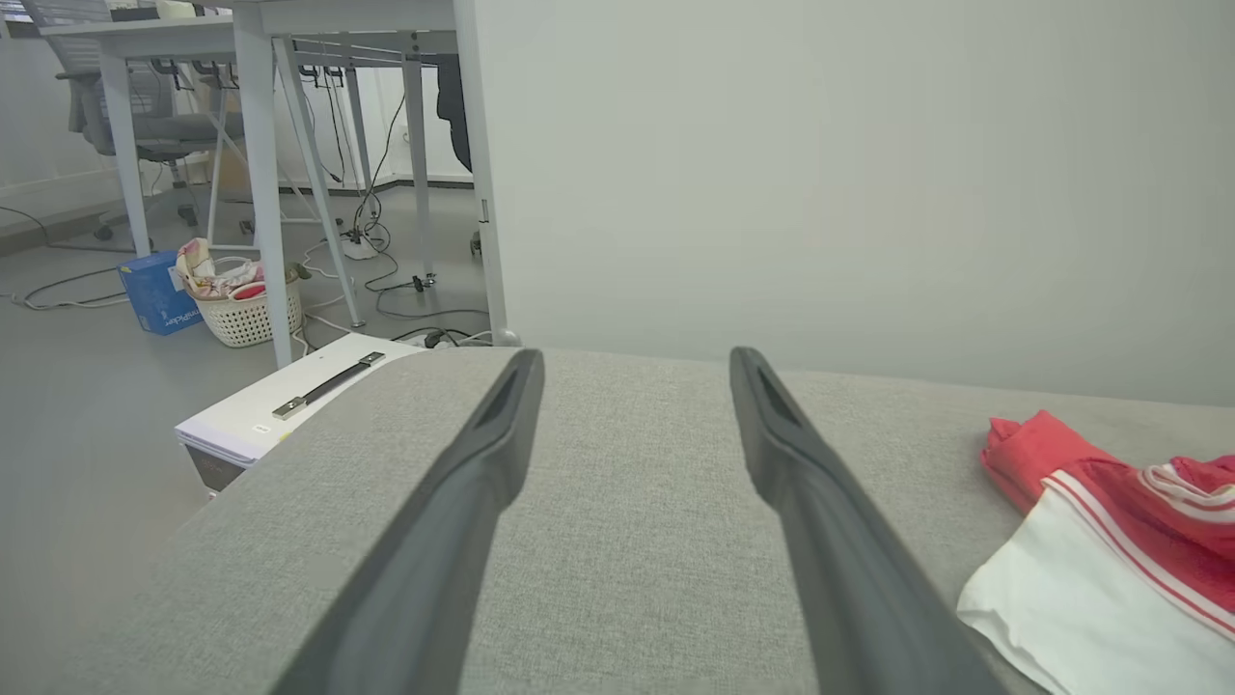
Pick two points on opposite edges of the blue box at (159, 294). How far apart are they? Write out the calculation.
Real size ≈ 20.8 cm
Edges: (145, 256), (174, 331)
Size in pixels = √((174 − 145)² + (331 − 256)²) = 80 px
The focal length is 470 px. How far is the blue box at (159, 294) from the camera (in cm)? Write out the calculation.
Distance from the camera = focal length × real size ÷ size in pixels = 470 × 20.8 ÷ 80 = 122.2 cm
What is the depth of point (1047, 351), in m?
0.61
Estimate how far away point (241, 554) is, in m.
0.27
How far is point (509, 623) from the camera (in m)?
0.23
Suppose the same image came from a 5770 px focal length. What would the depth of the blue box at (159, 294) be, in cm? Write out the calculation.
Distance from the camera = focal length × real size ÷ size in pixels = 5770 × 20.8 ÷ 80 = 1500.2 cm
